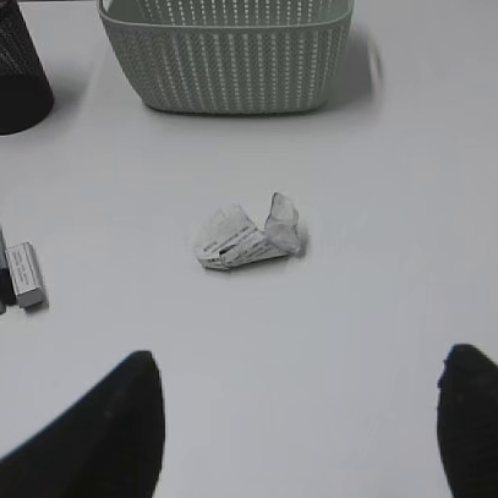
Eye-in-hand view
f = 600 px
Your fingertips get to the basket at pixel <225, 52> if you move the hand 5 cm to the left, 3 cm up and 40 cm forward.
From the end effector fingertips to the waste paper at pixel <249, 236> it is 31 cm.
